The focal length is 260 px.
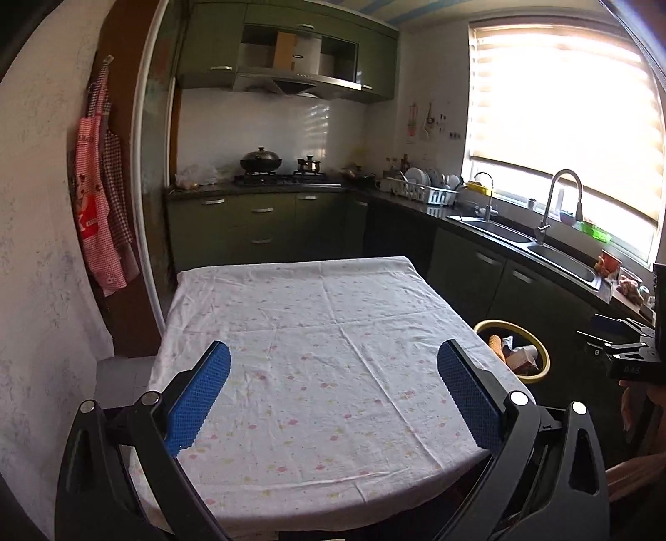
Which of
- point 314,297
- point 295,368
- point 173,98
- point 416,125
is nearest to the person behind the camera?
point 295,368

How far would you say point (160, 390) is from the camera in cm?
27.2

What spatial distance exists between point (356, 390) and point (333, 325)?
153 millimetres

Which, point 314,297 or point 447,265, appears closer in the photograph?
point 314,297

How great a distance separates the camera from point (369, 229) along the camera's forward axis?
5.421ft

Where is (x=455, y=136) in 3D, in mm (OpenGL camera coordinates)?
(886, 978, -1474)

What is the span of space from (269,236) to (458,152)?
146.4 centimetres

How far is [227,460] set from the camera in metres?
0.213

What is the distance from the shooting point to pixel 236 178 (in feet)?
5.941

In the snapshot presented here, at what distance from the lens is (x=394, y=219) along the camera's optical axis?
1414 millimetres

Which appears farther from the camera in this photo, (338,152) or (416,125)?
(338,152)

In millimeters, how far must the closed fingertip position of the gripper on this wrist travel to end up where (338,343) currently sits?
302

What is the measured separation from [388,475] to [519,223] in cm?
153.2

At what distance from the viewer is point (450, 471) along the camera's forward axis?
211mm

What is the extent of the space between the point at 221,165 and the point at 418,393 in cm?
206.5

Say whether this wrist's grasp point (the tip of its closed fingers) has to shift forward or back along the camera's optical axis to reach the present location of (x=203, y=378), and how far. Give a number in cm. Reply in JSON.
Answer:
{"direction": "back", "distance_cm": 4.4}

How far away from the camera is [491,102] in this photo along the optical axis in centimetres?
117.3

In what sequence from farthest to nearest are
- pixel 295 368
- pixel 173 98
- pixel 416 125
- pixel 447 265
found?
1. pixel 416 125
2. pixel 173 98
3. pixel 447 265
4. pixel 295 368

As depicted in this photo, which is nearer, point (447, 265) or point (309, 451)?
point (309, 451)

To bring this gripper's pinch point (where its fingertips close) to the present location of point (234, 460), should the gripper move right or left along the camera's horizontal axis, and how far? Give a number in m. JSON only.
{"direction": "left", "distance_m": 0.107}

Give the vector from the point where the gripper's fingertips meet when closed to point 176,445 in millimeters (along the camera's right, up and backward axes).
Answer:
(-50, -21, 73)

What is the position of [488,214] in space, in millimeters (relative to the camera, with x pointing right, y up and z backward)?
(910, 346, -1250)

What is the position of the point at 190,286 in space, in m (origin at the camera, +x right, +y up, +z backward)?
(-0.315, -0.026, -0.513)

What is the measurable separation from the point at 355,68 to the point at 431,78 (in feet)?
2.026

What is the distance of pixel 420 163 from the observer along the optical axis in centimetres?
180.0

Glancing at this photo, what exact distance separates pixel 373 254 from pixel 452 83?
4.759 ft

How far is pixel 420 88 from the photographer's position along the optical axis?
1.599 metres
